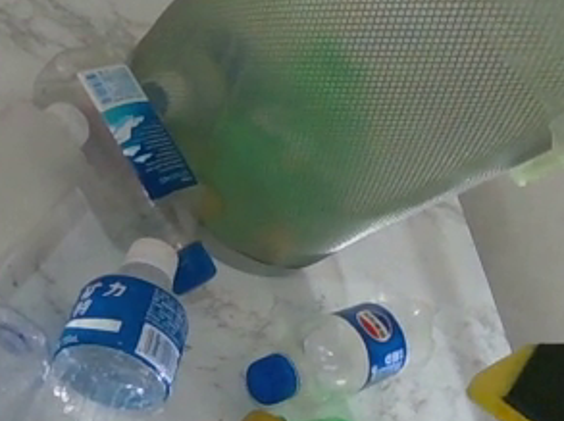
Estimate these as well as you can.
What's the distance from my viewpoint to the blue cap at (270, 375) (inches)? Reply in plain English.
Close to 18.7 inches.
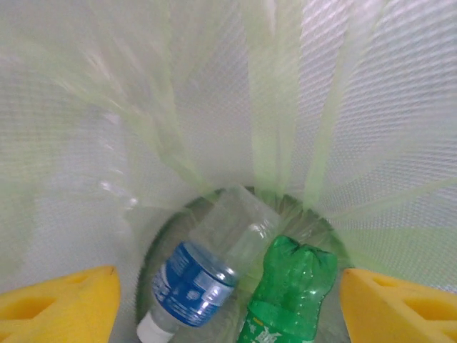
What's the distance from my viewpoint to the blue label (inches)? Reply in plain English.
Close to 8.7 inches.
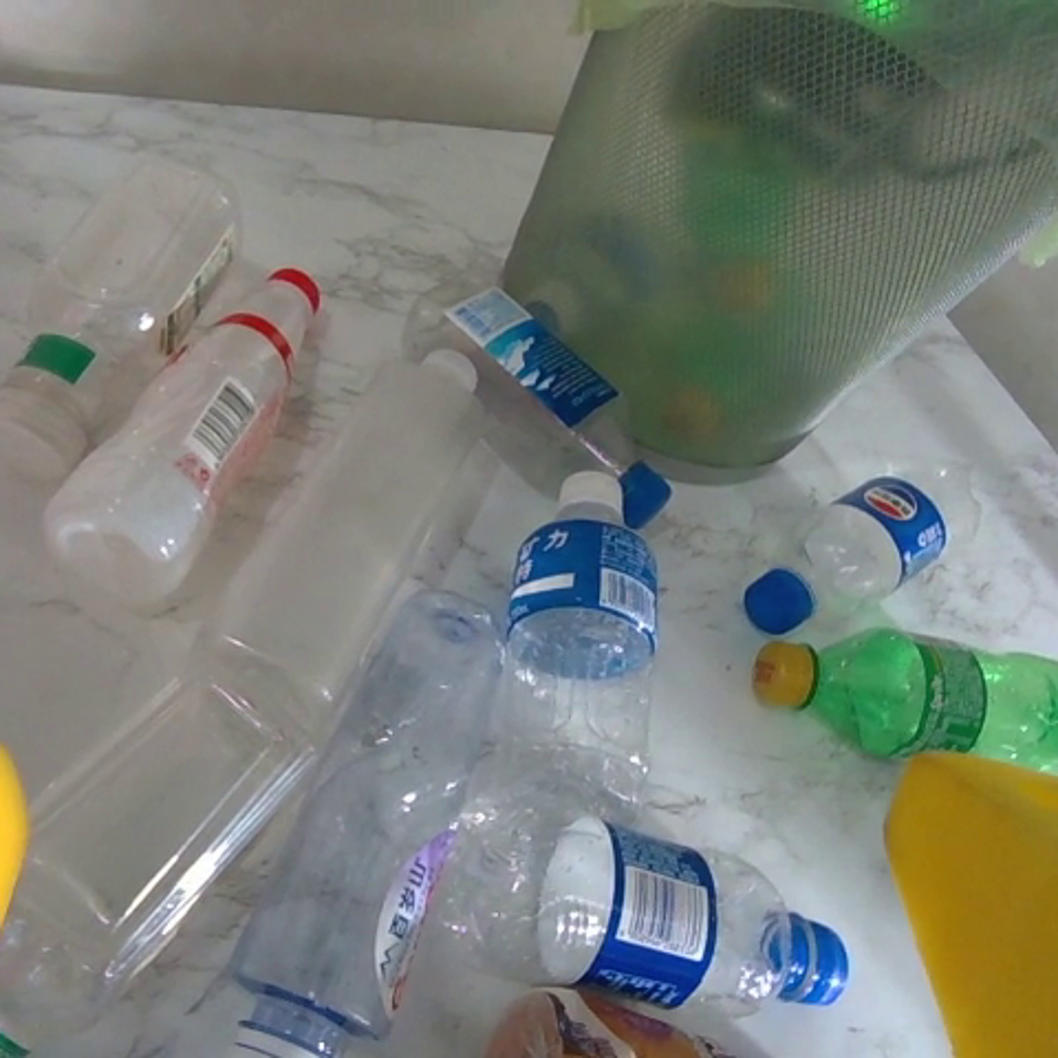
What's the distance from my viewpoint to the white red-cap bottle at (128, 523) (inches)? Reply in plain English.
Close to 12.1 inches.
